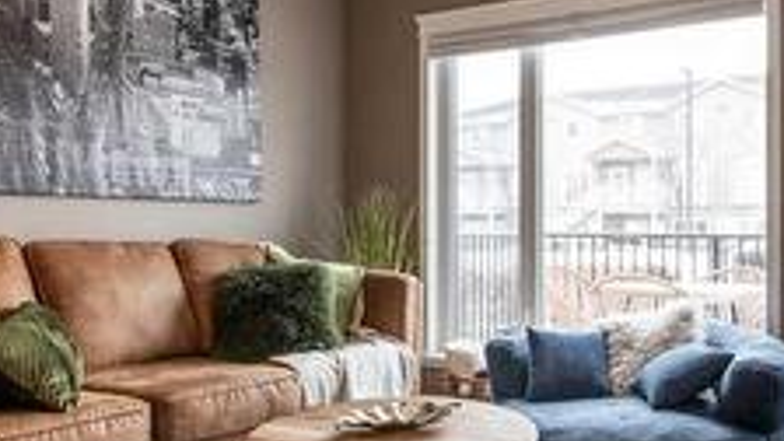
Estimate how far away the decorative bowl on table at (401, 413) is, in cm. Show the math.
Edges: (334, 424), (452, 410)
Physical size ≈ 32.1 cm
Size in pixels = √((452 - 334)² + (424 - 410)²) = 119 px
Focal length ≈ 790 px
Depth = focal length · physical size / size in pixels = 790 · 32.1 / 119 = 213.1 cm
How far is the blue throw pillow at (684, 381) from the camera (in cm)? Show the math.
Edges: (635, 390), (732, 357)
Physical size ≈ 37.1 cm
Size in pixels = √((732 - 635)² + (390 - 357)²) = 102 px
Depth = focal length · physical size / size in pixels = 790 · 37.1 / 102 = 287.3 cm
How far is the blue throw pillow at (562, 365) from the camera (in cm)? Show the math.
Edges: (528, 365), (608, 365)
Physical size ≈ 32.1 cm
Size in pixels = 608 - 528 = 80 px
Depth = focal length · physical size / size in pixels = 790 · 32.1 / 80 = 317.0 cm
